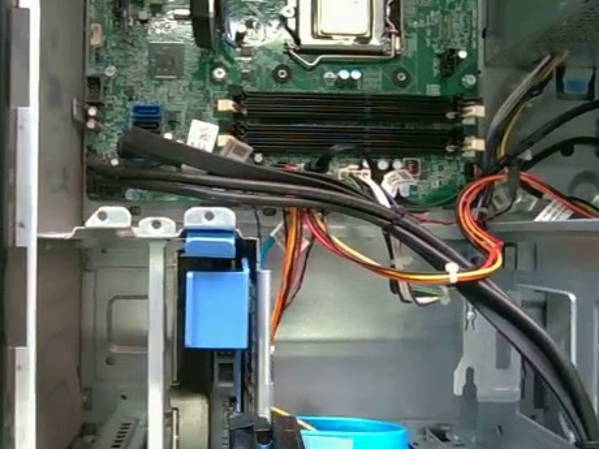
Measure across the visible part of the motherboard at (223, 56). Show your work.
True size ~ 24.6 cm
Opposite edges: (86, 55), (478, 59)
Apparent size = sqrt((478 - 86)**2 + (59 - 55)**2) = 392 px
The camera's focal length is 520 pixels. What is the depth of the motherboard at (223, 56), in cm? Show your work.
Depth = focal length * true size / apparent size = 520 * 24.6 / 392 = 32.6 cm
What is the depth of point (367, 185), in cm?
28.5
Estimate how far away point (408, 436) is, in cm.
33.0
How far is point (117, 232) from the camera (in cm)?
18.1
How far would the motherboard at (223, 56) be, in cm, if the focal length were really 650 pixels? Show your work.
Depth = focal length * true size / apparent size = 650 * 24.6 / 392 = 40.8 cm
